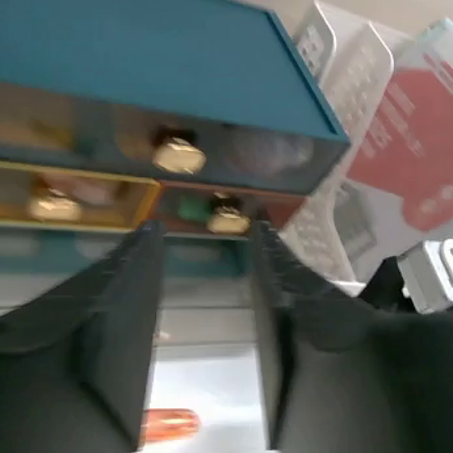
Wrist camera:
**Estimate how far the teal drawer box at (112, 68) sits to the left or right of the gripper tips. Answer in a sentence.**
With respect to the gripper tips, the lateral displacement of the teal drawer box at (112, 68) is 3.1 inches to the left.

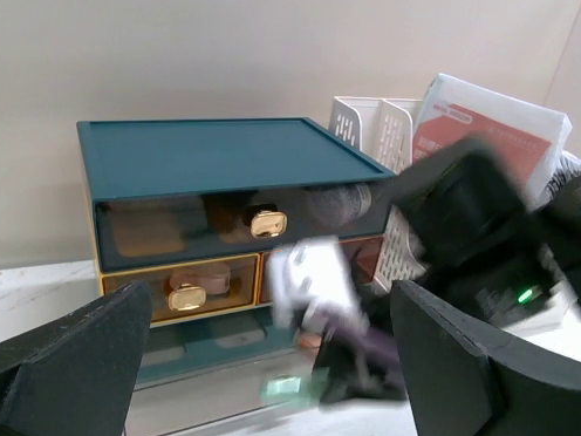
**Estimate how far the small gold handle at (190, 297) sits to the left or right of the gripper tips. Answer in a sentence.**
With respect to the gripper tips, the lateral displacement of the small gold handle at (190, 297) is 3.6 inches to the left.

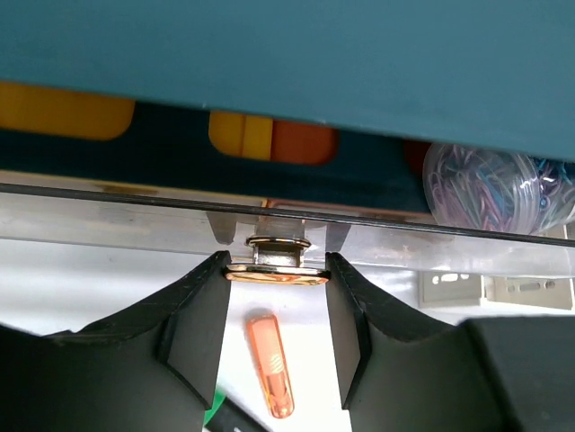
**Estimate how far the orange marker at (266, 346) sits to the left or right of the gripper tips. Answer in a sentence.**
With respect to the gripper tips, the lateral displacement of the orange marker at (266, 346) is 0.6 inches to the left.

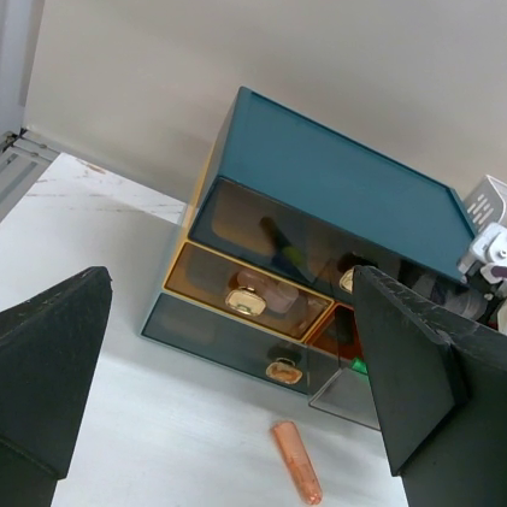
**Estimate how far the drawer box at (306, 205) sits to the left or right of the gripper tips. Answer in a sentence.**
With respect to the gripper tips, the lateral displacement of the drawer box at (306, 205) is 2.4 inches to the right.

